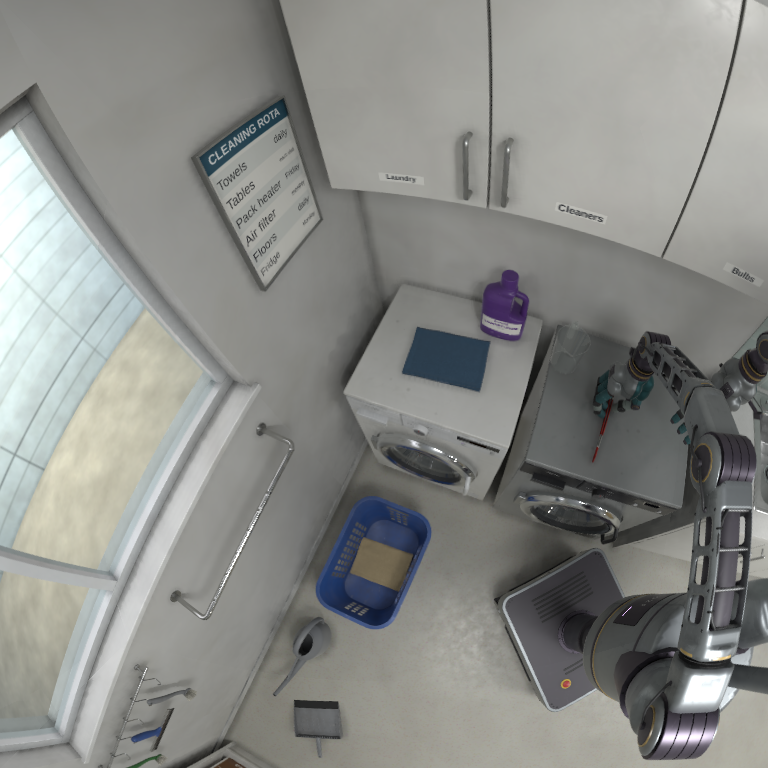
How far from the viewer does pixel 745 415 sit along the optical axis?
3.168ft

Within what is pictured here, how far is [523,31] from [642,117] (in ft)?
0.791

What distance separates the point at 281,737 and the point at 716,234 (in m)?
2.614

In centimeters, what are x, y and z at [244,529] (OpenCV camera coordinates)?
(-48.2, 50.3, 118.3)

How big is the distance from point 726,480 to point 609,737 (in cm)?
189.6

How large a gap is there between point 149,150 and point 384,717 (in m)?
2.291

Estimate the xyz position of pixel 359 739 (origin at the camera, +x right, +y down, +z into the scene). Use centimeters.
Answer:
(-12.4, 179.4, 131.0)

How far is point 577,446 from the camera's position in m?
1.107

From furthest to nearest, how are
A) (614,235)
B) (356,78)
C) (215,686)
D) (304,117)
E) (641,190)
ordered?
1. (215,686)
2. (304,117)
3. (614,235)
4. (356,78)
5. (641,190)

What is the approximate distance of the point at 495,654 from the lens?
147.0 cm

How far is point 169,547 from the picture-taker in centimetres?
82.2

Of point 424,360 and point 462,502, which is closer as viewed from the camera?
point 424,360

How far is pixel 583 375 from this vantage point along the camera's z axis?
1.226 m

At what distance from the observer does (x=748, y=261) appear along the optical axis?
1.610 feet

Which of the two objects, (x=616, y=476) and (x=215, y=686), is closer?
(x=616, y=476)

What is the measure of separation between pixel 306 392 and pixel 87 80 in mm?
1151

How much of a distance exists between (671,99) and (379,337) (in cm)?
120.5

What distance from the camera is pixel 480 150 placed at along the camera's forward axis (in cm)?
62.9

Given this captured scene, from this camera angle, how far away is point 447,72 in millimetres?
508

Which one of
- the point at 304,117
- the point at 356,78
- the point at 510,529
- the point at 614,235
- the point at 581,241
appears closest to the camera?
the point at 356,78

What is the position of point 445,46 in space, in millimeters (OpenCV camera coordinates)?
(106, -580, 462)

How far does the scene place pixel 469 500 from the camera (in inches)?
74.43

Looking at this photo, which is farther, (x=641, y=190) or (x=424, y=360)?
(x=424, y=360)
